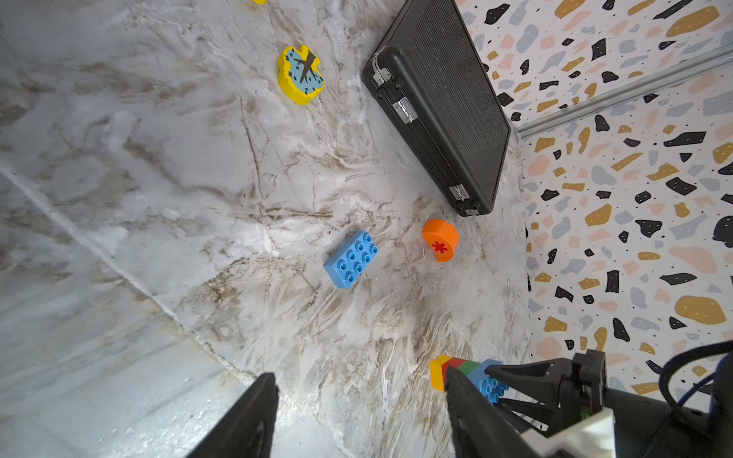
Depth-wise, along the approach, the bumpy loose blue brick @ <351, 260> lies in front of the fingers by 7.1 in.
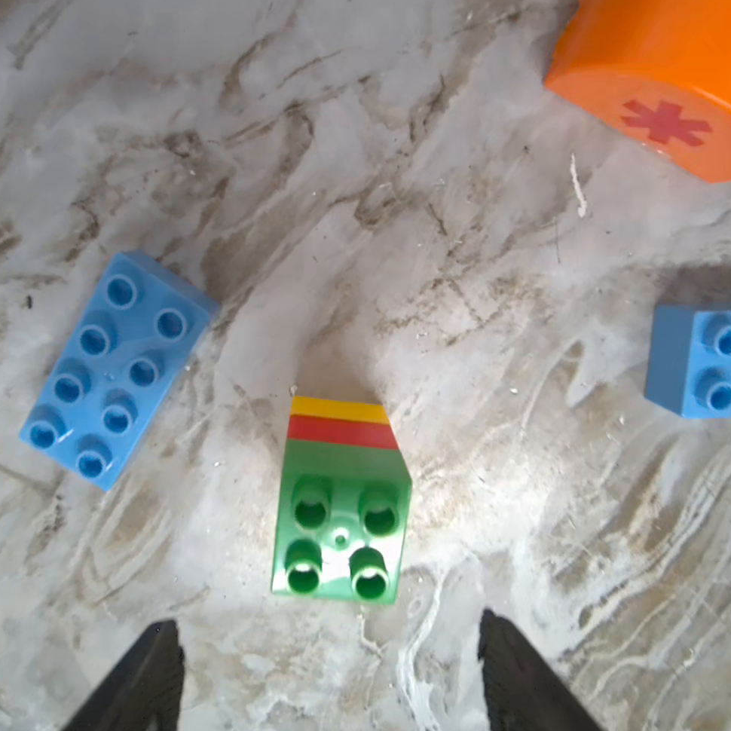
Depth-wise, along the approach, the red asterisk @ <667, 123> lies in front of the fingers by 3.6 in.
